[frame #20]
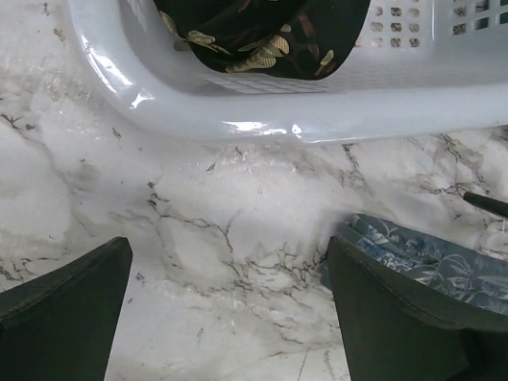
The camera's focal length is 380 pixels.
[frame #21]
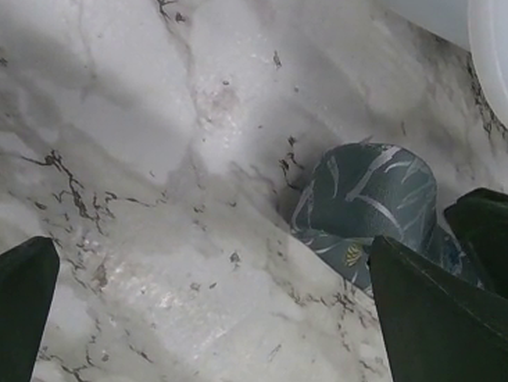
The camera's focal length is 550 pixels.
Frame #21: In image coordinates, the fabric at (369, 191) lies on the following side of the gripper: right.
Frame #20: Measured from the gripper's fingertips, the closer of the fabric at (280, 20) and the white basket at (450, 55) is the fabric.
